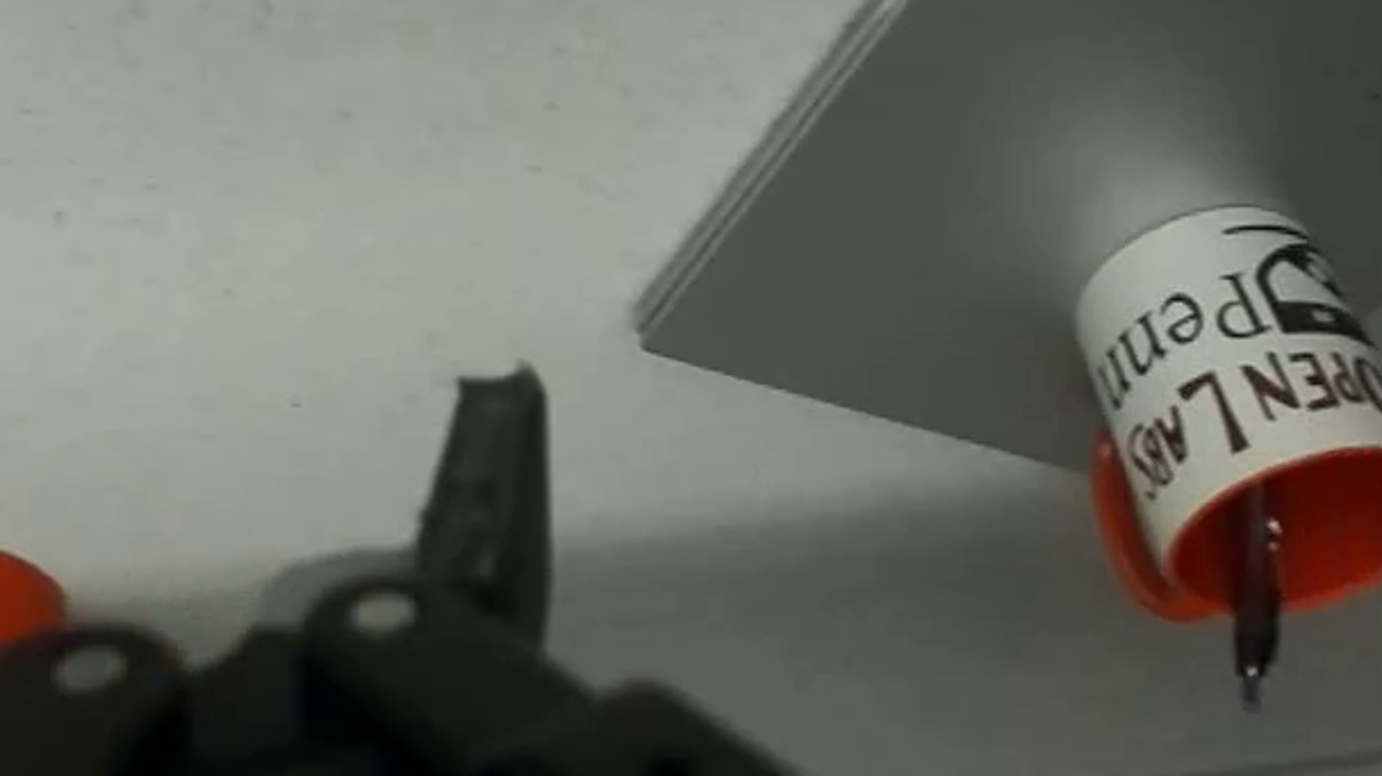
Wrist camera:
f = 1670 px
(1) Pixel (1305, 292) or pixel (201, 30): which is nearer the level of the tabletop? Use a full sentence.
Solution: Of pixel (1305, 292) and pixel (201, 30), pixel (201, 30) is lower.
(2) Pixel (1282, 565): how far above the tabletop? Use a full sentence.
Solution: Relative to the tabletop, the height of pixel (1282, 565) is 9.4 cm.
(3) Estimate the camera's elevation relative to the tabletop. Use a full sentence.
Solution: The lens's height over the tabletop is 37.3 cm.
